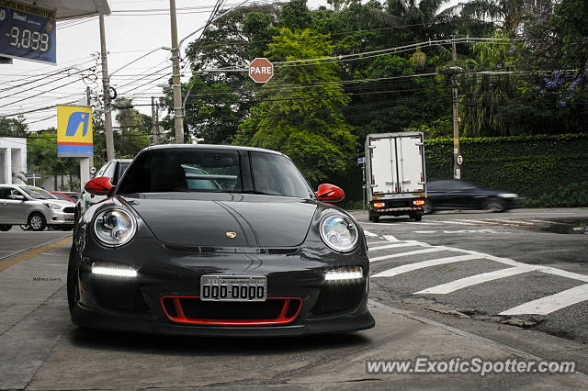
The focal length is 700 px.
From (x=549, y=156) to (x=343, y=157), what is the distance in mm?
12618

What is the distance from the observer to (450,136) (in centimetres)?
4100

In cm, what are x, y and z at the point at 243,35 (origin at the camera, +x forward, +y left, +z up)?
(5784, 421, 1322)

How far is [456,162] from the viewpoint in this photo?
36.1 meters

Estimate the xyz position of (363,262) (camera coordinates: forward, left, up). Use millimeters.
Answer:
(4570, -452, -434)

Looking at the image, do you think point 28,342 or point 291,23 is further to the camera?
point 291,23

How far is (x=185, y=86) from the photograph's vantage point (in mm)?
54250

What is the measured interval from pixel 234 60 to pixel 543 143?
28021 millimetres

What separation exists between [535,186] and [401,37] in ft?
58.2

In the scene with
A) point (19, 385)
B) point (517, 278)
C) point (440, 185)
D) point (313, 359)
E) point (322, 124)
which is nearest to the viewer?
point (19, 385)

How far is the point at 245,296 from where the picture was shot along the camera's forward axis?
414cm

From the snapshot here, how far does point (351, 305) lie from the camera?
4.49m

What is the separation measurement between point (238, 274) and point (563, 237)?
1161cm

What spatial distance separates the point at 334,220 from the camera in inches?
187

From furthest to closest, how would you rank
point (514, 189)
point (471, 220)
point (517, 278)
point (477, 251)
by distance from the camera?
point (514, 189), point (471, 220), point (477, 251), point (517, 278)

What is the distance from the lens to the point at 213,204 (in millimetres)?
4859

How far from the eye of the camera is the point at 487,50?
1535 inches

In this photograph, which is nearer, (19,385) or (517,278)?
(19,385)

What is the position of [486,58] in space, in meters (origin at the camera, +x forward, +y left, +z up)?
(38.88, -10.67, 7.61)

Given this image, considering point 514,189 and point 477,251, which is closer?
point 477,251

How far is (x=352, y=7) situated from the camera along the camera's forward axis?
5181 cm

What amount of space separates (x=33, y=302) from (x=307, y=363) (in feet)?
9.74

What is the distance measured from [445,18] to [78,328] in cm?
4846
